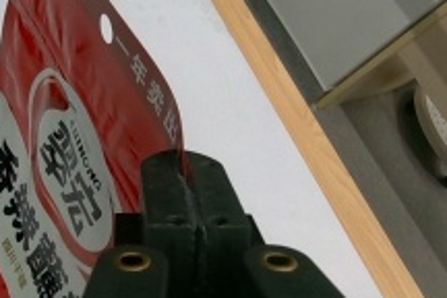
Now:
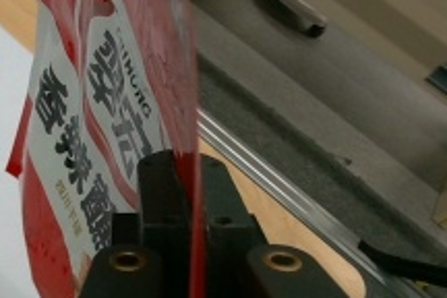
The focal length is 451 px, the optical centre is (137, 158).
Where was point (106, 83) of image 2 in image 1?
moved
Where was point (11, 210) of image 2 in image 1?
out of view
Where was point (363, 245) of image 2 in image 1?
out of view
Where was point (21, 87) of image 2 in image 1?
[296, 201]
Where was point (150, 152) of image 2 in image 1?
moved
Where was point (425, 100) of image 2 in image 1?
out of view
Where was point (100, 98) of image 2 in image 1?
moved
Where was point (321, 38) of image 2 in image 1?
out of view
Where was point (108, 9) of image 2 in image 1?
moved
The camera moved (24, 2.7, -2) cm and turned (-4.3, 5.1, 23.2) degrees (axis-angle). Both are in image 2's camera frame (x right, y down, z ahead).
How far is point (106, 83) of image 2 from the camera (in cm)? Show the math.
Same point in image 1: it moved, so can't triangulate
Depth ≈ 13.0 cm
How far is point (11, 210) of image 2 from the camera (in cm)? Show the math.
Same point in image 1: out of view, so can't triangulate
Depth ≈ 40.2 cm
